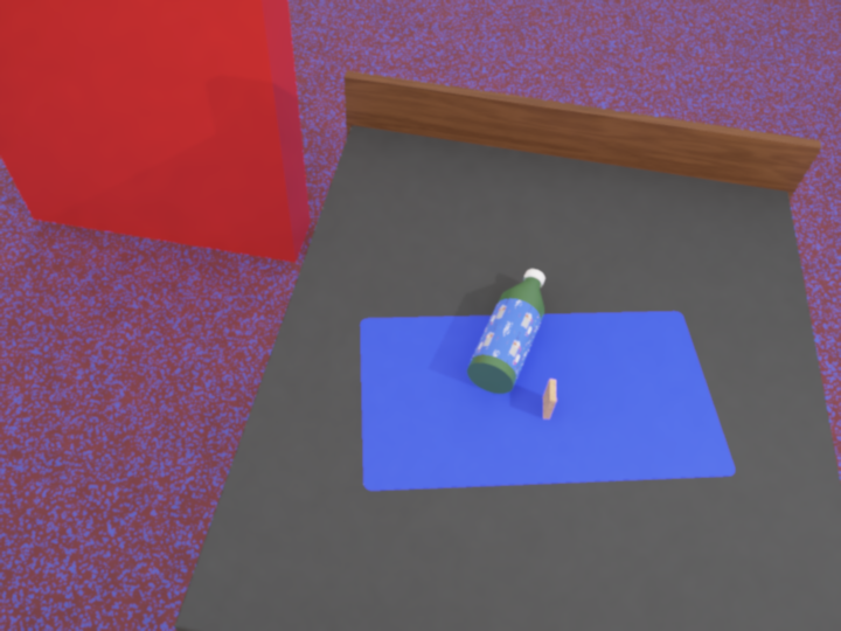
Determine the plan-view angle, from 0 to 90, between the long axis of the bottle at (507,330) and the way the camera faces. approximately 20 degrees
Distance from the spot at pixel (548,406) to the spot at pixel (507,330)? approximately 118 mm
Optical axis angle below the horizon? approximately 53 degrees
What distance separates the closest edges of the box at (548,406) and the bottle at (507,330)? approximately 41 mm
